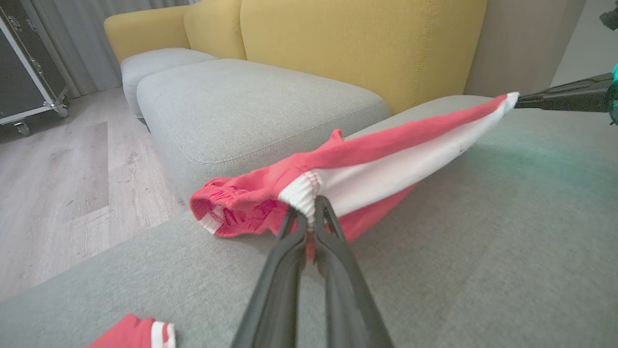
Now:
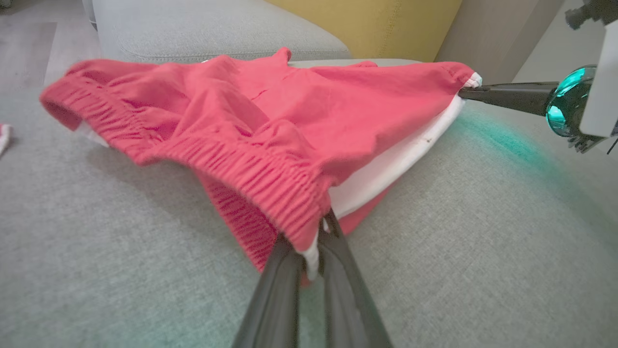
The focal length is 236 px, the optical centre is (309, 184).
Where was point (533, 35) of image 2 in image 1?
[566, 35]
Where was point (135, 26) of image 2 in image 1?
[196, 133]
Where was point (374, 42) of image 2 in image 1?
[406, 86]
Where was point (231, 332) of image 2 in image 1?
out of view
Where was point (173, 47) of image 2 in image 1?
[235, 148]
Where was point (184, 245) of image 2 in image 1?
out of view
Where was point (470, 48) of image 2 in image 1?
[502, 64]
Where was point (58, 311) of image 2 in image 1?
out of view
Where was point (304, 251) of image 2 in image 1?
moved
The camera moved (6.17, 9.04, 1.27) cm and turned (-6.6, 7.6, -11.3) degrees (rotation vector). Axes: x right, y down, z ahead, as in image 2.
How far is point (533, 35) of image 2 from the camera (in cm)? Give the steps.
Same point in image 1: (566, 35)
Lens distortion: too large to triangulate
Depth by eye ≈ 66.7 cm
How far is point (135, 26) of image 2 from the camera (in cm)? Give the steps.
Same point in image 1: (196, 133)
Lens distortion: too large to triangulate
Depth by eye ≈ 43.8 cm
